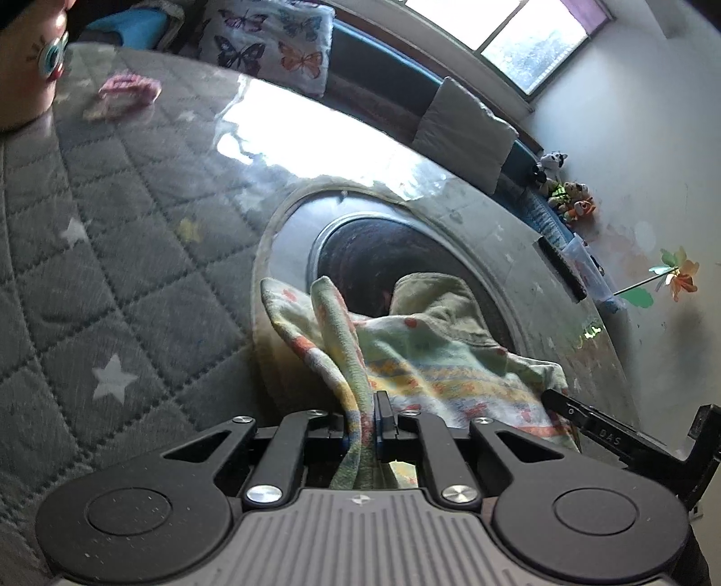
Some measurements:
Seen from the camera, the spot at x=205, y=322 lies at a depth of 162mm.
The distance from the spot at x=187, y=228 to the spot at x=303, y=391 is 124mm.
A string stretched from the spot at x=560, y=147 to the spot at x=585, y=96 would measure 537mm.
